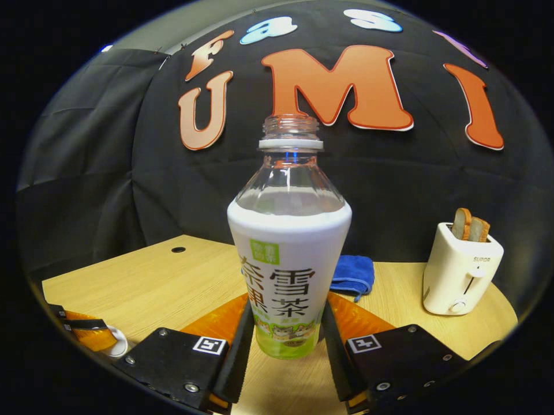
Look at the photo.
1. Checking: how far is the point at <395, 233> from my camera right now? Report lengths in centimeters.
37.5 cm
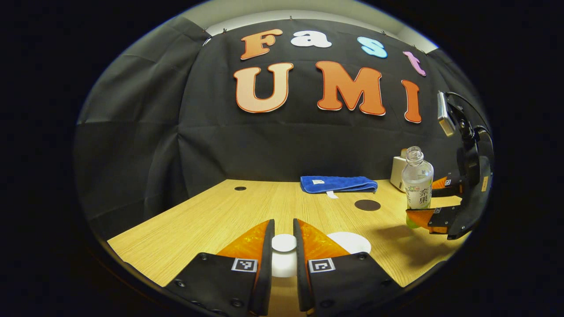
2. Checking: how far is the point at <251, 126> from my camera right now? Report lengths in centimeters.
66.2 cm
